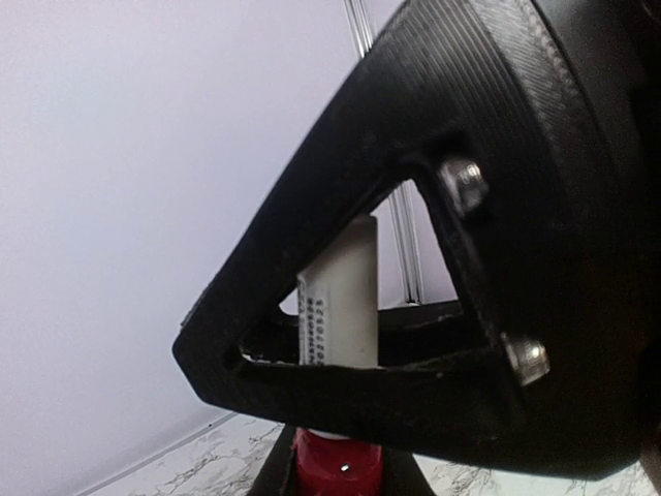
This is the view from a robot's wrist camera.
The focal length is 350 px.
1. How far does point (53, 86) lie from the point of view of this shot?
About 13.6 in from the camera.
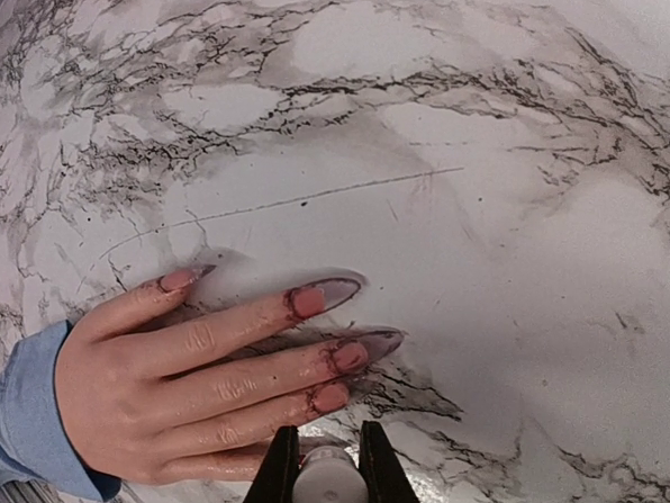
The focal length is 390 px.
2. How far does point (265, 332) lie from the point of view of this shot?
About 5.2 in from the camera.
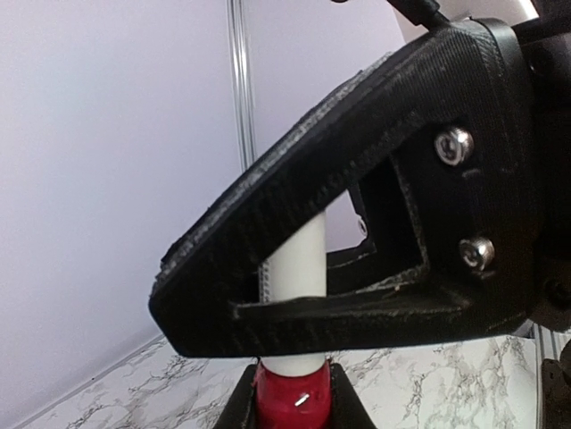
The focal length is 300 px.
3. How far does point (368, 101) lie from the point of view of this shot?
About 1.9 in from the camera.
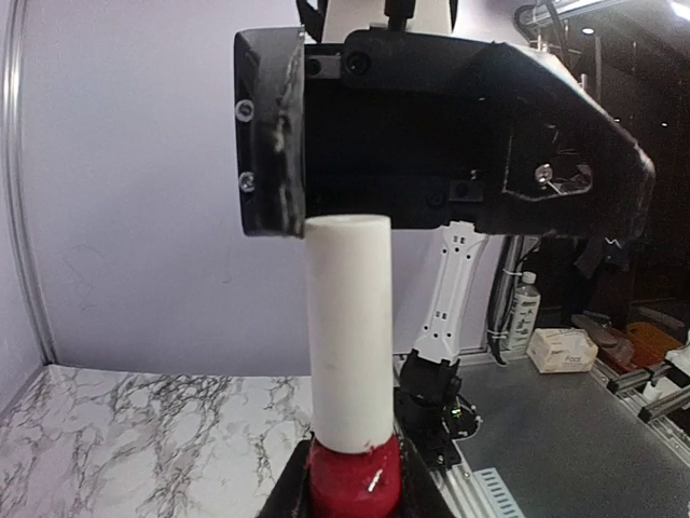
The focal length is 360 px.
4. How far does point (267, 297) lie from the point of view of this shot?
About 26.2 in from the camera.
